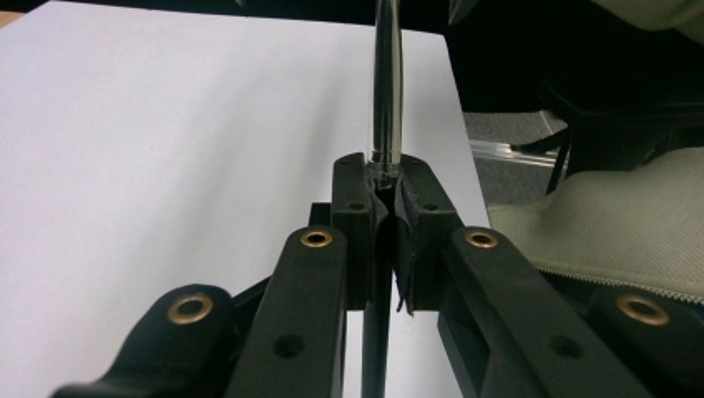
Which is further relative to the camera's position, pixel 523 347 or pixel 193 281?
pixel 193 281

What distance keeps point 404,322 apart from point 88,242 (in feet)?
0.63

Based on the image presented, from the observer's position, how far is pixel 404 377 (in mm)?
174

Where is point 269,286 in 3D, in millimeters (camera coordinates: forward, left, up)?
(64, 15, -15)

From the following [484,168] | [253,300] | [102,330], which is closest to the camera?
[253,300]

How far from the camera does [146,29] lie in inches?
16.77

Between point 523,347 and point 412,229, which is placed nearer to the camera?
point 523,347

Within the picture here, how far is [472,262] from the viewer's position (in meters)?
0.07

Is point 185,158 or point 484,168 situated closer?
point 185,158

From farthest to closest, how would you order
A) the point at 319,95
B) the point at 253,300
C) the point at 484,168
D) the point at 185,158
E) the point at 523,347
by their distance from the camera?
1. the point at 484,168
2. the point at 319,95
3. the point at 185,158
4. the point at 253,300
5. the point at 523,347

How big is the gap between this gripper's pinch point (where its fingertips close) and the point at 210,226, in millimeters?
157

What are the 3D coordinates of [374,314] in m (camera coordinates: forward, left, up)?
(0.108, -0.007, -0.035)

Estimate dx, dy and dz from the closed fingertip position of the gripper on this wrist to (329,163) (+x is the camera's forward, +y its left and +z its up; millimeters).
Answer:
(168, 27, 30)

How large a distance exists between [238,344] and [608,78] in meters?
0.47

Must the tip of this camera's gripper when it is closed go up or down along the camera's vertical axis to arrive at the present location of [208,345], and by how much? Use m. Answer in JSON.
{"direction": "down", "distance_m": 0.020}

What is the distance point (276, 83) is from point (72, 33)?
25.8 centimetres

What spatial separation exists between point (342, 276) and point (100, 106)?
1.122 feet

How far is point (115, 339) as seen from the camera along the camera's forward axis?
17.8 centimetres

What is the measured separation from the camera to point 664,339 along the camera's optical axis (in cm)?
5.4

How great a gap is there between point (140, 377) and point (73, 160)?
0.941 ft

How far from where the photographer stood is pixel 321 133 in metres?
0.31

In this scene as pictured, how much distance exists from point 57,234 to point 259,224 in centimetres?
12.2

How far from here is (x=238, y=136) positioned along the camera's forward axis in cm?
29.6

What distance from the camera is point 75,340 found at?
17.6cm

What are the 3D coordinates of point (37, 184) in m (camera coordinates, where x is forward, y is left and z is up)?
(0.246, 0.217, 0.010)

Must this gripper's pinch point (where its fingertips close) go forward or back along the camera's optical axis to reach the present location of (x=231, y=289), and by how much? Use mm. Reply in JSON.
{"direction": "forward", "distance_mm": 89}

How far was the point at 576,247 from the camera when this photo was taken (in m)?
0.24
